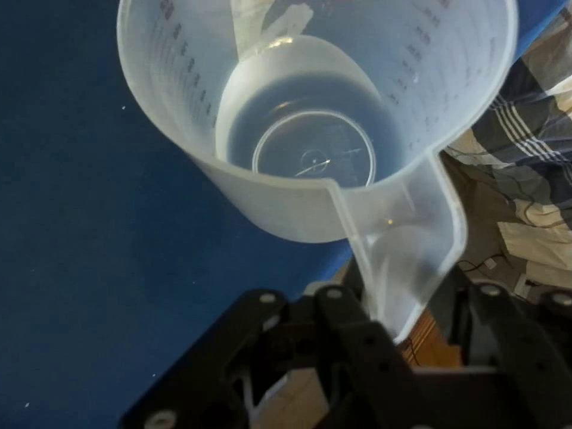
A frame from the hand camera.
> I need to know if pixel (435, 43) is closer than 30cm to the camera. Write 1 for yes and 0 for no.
1
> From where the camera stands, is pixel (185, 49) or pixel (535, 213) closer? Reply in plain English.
Pixel (185, 49) is the nearer one.
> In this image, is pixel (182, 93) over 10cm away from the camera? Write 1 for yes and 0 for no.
1
